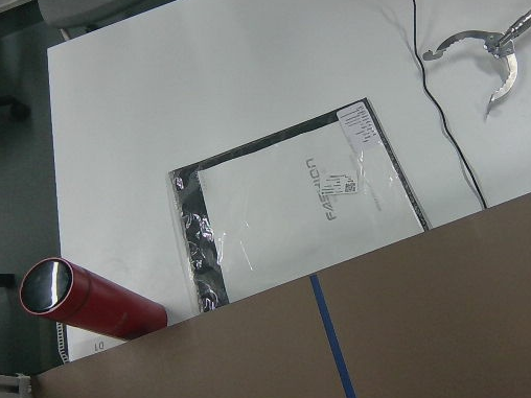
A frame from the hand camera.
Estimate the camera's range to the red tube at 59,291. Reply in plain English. From where the picture was taken, the red tube at 59,291 is about 51.6 centimeters away.
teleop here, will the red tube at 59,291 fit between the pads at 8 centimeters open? yes
